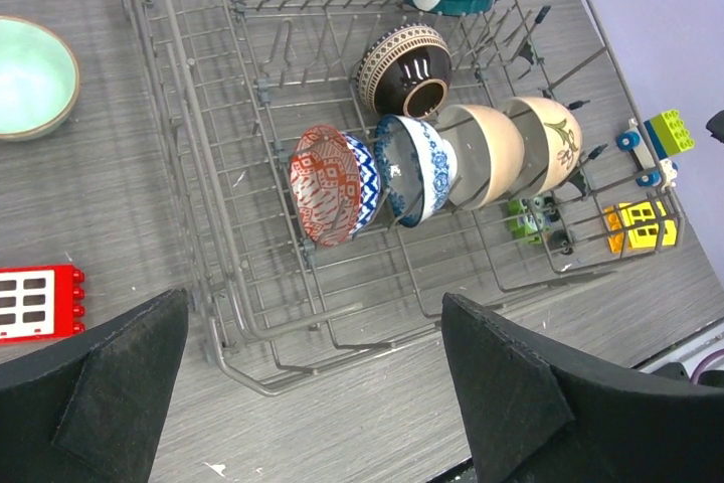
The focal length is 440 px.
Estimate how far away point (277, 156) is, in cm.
46.8
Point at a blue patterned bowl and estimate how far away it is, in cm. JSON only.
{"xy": [401, 153], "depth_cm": 47.6}
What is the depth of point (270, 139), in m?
0.505
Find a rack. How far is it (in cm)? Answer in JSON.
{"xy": [334, 291], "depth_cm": 47.9}
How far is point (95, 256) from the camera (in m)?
0.420
